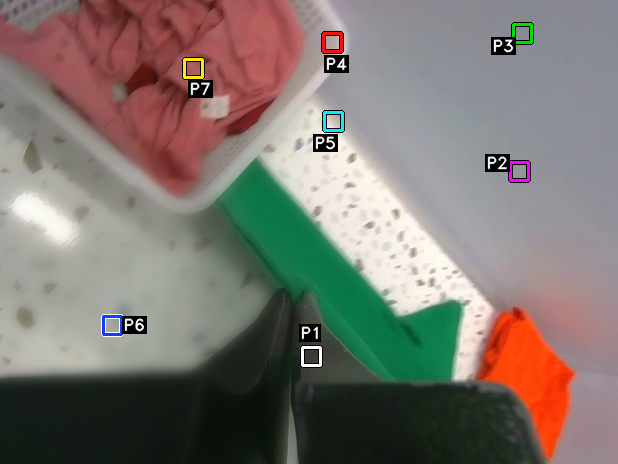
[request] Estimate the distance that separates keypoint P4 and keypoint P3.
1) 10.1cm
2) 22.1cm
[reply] 2) 22.1cm
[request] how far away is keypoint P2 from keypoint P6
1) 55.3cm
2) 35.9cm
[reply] 1) 55.3cm
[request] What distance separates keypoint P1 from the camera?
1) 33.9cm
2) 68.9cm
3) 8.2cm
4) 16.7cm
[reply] 3) 8.2cm
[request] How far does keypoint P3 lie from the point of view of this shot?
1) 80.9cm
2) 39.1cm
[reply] 2) 39.1cm
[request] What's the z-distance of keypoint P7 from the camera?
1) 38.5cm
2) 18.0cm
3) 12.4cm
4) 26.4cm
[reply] 1) 38.5cm
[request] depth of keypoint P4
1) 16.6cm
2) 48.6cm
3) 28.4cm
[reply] 2) 48.6cm
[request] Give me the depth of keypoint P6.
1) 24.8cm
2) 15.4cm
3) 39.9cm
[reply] 3) 39.9cm
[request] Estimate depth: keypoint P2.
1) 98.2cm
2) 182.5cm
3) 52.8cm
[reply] 3) 52.8cm
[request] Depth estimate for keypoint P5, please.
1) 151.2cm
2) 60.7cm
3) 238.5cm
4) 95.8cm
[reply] 2) 60.7cm
